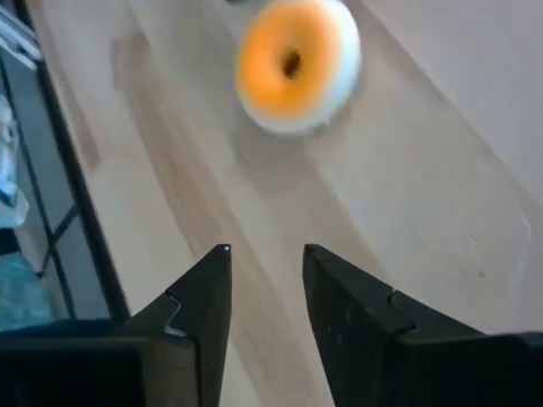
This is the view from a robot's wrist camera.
Q1. distance between the spot at x=448, y=158 and the spot at x=29, y=284? Report lengths in inches. No need to be exact.
A1. Approximately 115 inches.

Q2. Camera-to-spot at x=450, y=22 range? Report lengths in inches. No need to be exact.
A2. Close to 5 inches.

Q3. If you stretched a string from the spot at x=24, y=233 straight to the spot at x=239, y=137, how long would it be? Report lengths in inches. No need to be exact.
A3. My estimate is 112 inches.

Q4. Find the distance between the donut at x=298, y=66 and the camera. Report lengths in inches. No need to be exact.
A4. I'd say 5 inches.

Q5. How much distance lies between the spot at x=165, y=346 and the donut at x=298, y=66, point to point? Report lengths in inches. No need to be exact.
A5. It comes to 5 inches.

Q6. Now find how far the spot at x=523, y=373 is from the spot at x=450, y=22. Report lengths in inches. No need to be exact.
A6. Roughly 5 inches.

Q7. What's the distance from my viewpoint to the spot at x=239, y=137? Report lengths in inches. No need to be exact.
A7. The spot at x=239, y=137 sits about 7 inches away.

